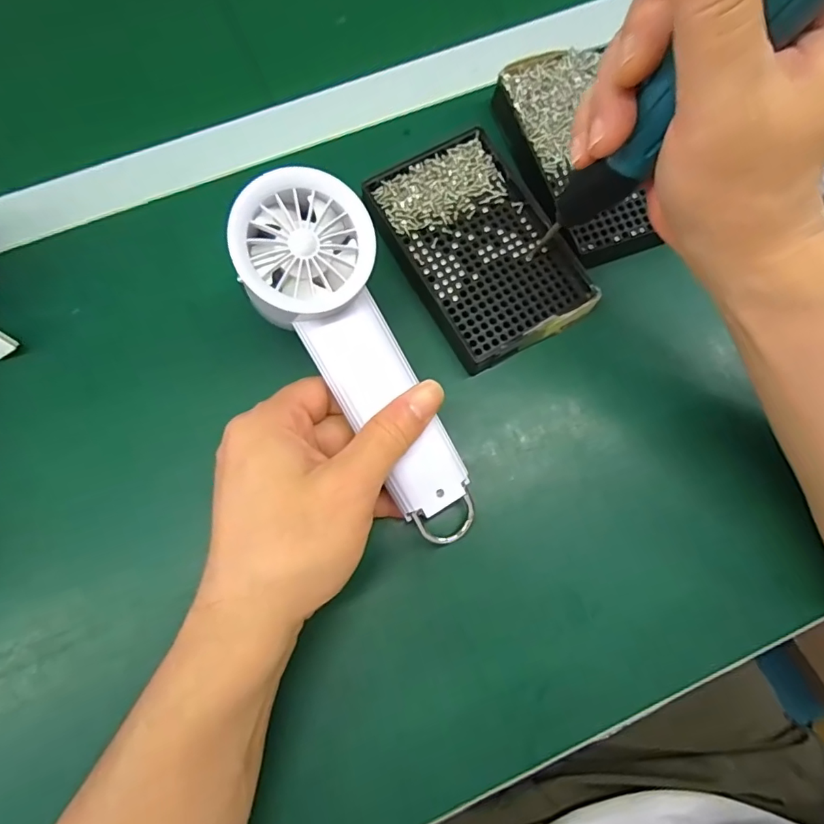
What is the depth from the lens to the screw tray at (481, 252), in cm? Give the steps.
Edge pixels: (419, 155), (540, 340)
True size across the line of sight ≈ 13.8 cm
Size in pixels = sqrt((540 - 419)^2 + (340 - 155)^2) = 221 px
Focal length ≈ 500 px
Distance = focal length * true size / size in pixels = 500 * 13.8 / 221 = 31.2 cm
